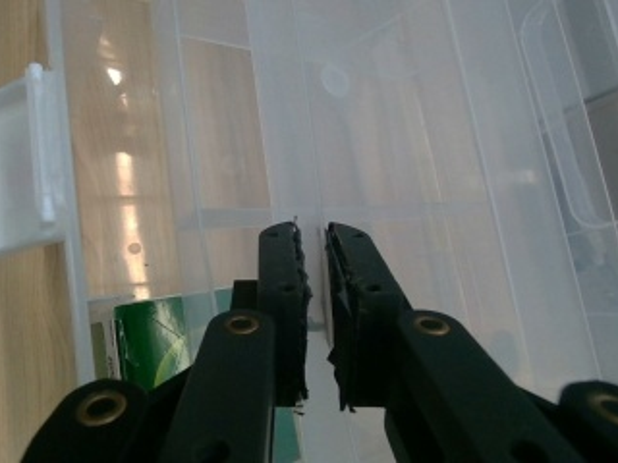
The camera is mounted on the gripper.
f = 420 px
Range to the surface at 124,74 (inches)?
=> Approx. 10.6 inches
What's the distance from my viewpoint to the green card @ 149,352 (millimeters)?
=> Approx. 168 millimeters
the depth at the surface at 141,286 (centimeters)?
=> Approx. 24.6 centimeters
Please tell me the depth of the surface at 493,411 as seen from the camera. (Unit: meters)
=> Approx. 0.056 meters
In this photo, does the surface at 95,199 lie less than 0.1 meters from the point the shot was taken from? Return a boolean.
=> False
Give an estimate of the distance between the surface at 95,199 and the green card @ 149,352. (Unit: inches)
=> Approx. 4.7 inches
